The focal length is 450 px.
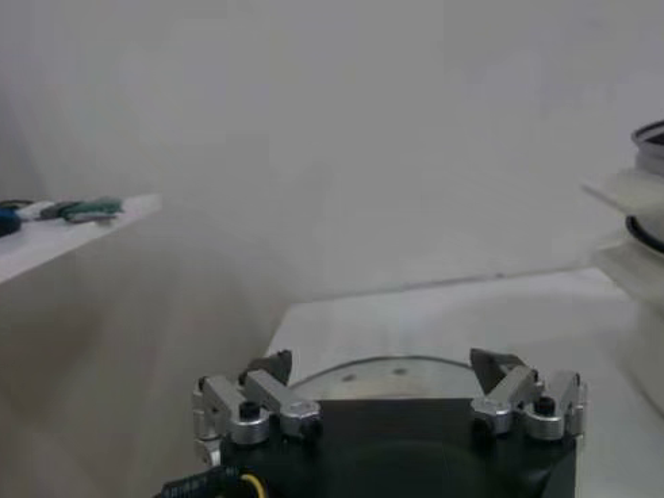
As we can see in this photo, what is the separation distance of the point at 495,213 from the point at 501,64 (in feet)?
0.65

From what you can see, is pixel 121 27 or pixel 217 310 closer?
pixel 121 27

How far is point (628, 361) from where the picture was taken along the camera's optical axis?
411 mm

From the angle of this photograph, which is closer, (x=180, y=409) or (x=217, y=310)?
(x=217, y=310)

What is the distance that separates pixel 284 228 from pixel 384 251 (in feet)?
0.50

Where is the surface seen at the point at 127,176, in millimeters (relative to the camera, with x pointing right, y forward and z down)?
(-298, 669, -106)

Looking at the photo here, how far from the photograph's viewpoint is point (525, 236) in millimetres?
626

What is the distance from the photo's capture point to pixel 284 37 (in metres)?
0.58

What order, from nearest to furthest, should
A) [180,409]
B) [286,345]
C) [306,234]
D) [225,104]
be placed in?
[286,345]
[225,104]
[306,234]
[180,409]

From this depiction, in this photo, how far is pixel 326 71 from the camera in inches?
23.13

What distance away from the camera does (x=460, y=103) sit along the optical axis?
1.897ft

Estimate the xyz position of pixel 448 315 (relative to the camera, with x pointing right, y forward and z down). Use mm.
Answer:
(151, 568, 87)

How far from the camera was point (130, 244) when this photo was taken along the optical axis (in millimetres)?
702

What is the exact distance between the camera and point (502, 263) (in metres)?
0.64

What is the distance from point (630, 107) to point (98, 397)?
94.7 centimetres

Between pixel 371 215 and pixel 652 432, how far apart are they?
417mm

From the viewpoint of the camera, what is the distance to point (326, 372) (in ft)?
1.59

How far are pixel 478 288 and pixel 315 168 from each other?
28.8 cm

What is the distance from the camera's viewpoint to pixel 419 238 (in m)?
0.65

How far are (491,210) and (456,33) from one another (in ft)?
0.78

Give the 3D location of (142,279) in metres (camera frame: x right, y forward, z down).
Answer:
(-0.298, 0.718, 0.048)

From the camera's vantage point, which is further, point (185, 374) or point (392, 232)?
point (185, 374)

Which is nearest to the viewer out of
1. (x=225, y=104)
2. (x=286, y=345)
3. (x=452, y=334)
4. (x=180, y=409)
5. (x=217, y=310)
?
(x=452, y=334)
